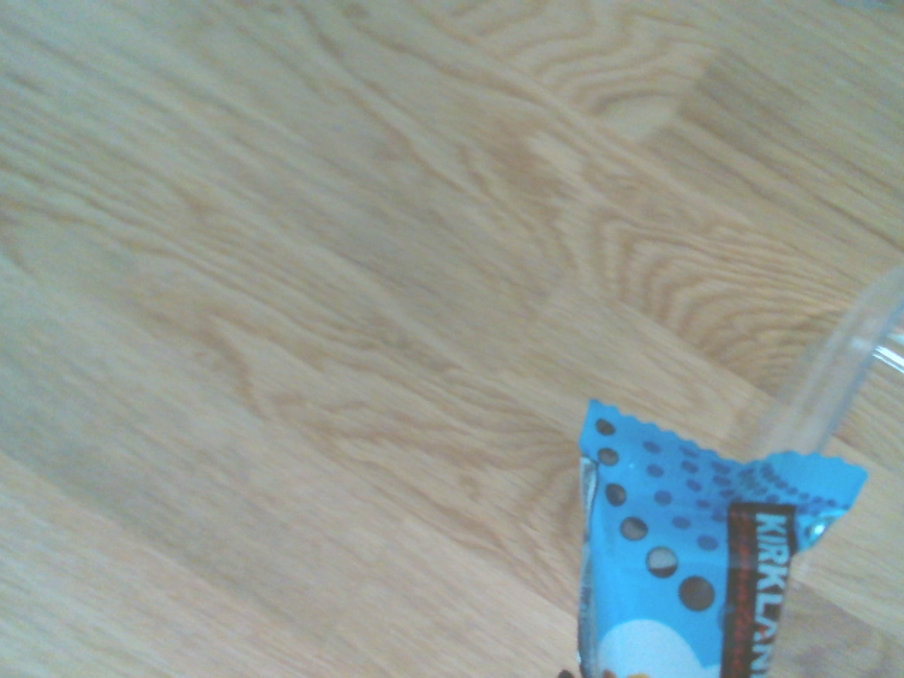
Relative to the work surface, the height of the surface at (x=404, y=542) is 0.0 centimetres.
